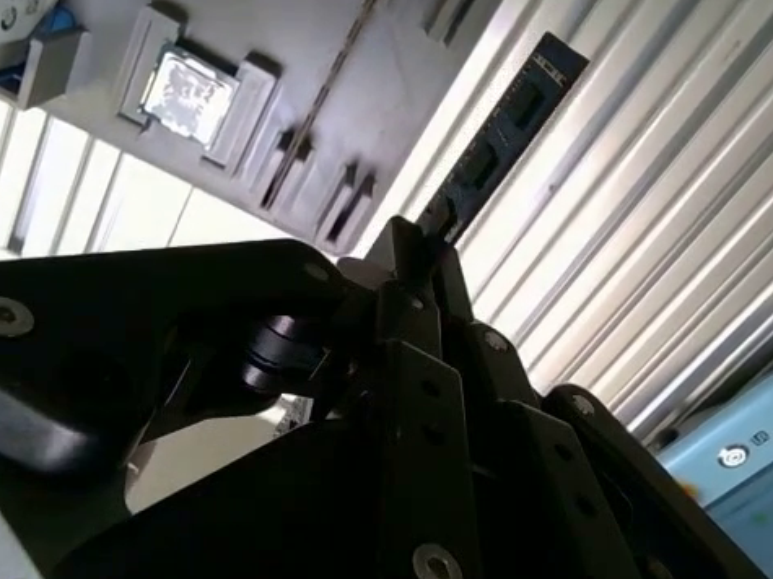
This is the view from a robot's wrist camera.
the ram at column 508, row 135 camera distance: 13.5 cm
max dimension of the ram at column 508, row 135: 4.9 cm
